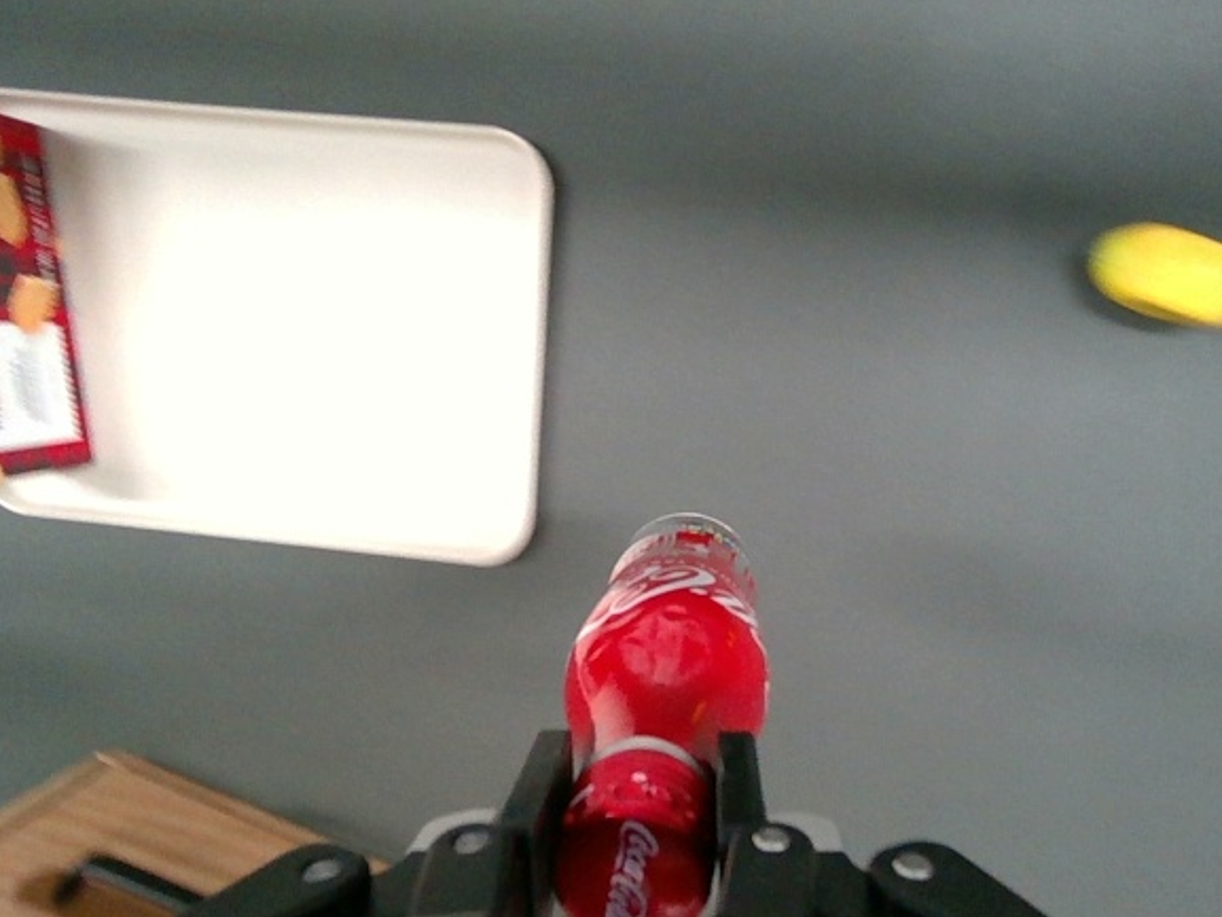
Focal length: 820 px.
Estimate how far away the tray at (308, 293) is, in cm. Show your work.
Actual size ≈ 31.1 cm
Edges: (73, 314), (544, 350)
Size in pixels = √((544 − 73)² + (350 − 314)²) = 472 px
Distance = focal length × actual size / size in pixels = 820 × 31.1 / 472 = 54.0 cm
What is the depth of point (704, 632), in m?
0.18
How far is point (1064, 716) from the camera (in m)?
0.54
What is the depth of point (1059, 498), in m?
0.51
